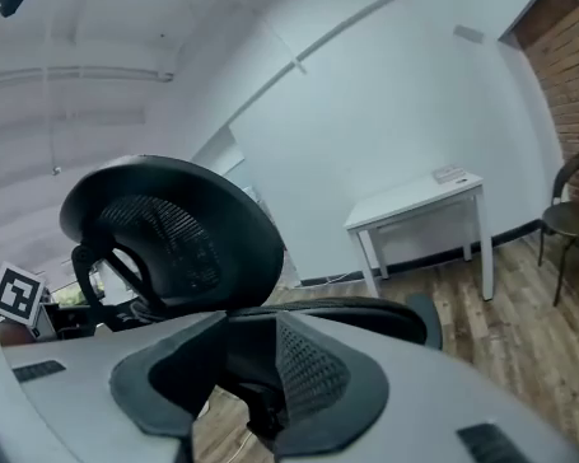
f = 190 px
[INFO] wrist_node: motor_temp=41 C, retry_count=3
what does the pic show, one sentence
A gripper camera view of a black office chair in a white-walled room with a white table in the background.

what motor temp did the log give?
The log gives a motor temp of 41 C.

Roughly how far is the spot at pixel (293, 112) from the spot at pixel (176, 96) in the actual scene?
1.9 m

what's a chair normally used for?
Sitting on

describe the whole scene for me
It's an indoor room seen through a tilted wide-angle view, with a black mesh office chair close to the camera and gripper fingers at the bottom. Behind it are a small white table against a white wall and a dark chair at the right edge. The floor is wood-look planks, and there's some brick wall at the upper right.

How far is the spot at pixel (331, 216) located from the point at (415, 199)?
0.9 m

